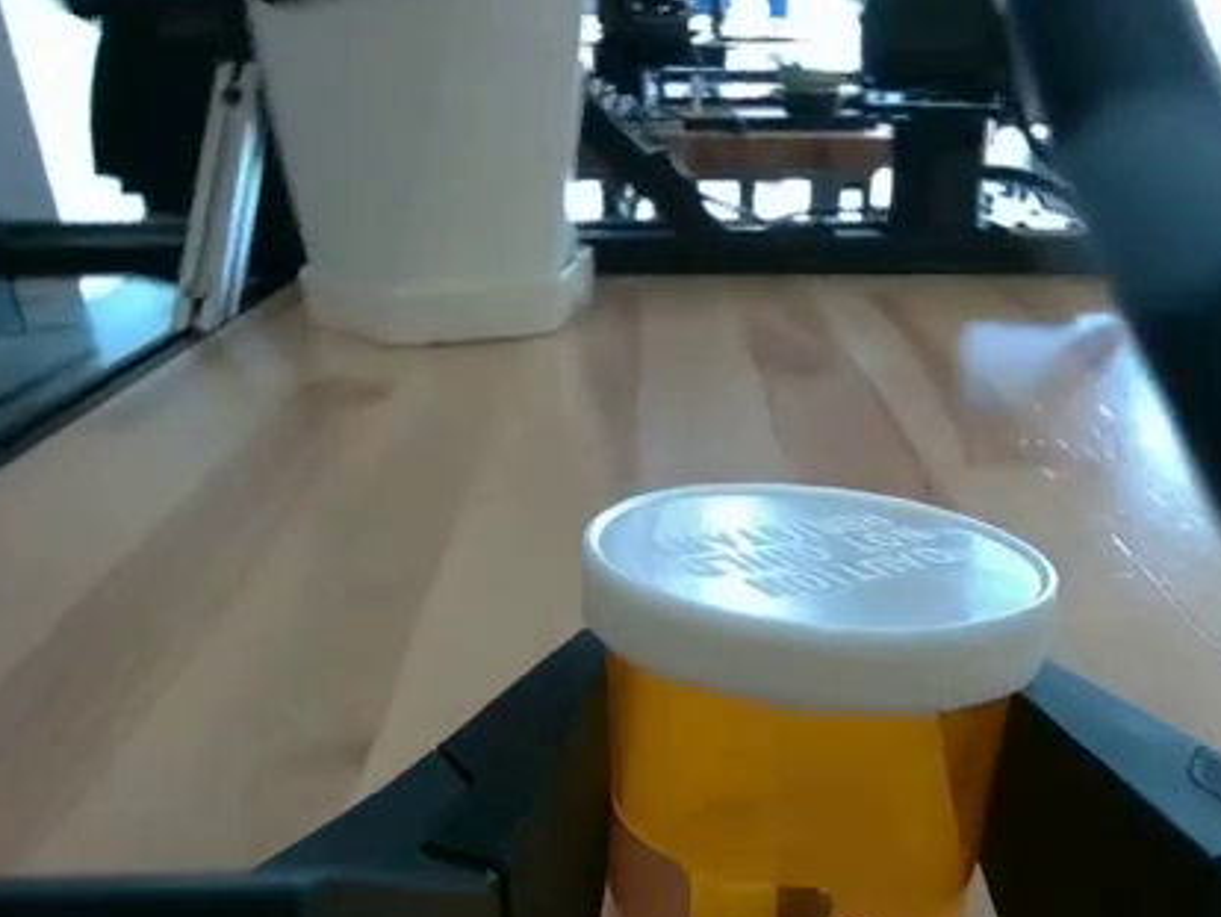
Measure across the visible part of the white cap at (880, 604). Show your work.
True size ≈ 3.8 cm
Opposite edges: (584, 575), (1051, 621)
Apparent size = sqrt((1051 - 584)^2 + (621 - 575)^2) = 469 px
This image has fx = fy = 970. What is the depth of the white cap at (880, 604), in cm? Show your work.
Distance = focal length * true size / apparent size = 970 * 3.8 / 469 = 7.9 cm
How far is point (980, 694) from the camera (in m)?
0.076
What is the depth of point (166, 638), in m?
0.179
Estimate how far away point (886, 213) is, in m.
0.560
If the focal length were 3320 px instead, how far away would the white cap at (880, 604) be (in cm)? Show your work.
Distance = focal length * true size / apparent size = 3320 * 3.8 / 469 = 26.9 cm
